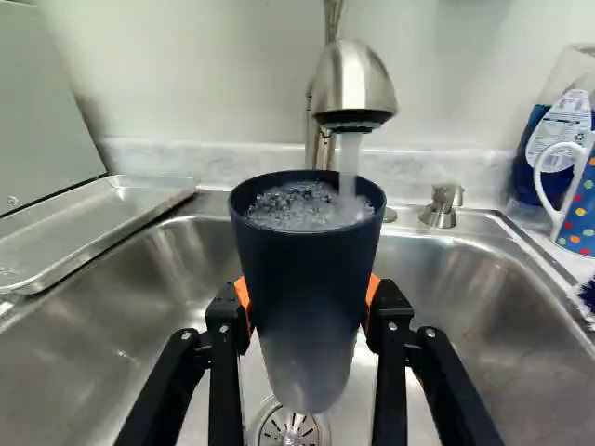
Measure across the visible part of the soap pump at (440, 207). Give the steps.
Physical size ~ 6.6 cm
Endpoints: (436, 227), (445, 184)
Size in the image = sqrt((445 - 436)**2 + (227 - 184)**2) = 44 px
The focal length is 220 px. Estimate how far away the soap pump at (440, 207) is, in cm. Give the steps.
Distance from the camera = focal length * physical size / size in the image = 220 * 6.6 / 44 = 33.0 cm
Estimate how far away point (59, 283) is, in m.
0.252
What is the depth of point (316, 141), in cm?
30.2
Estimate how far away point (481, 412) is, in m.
0.083
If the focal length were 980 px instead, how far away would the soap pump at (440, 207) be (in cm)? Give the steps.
Distance from the camera = focal length * physical size / size in the image = 980 * 6.6 / 44 = 147.0 cm
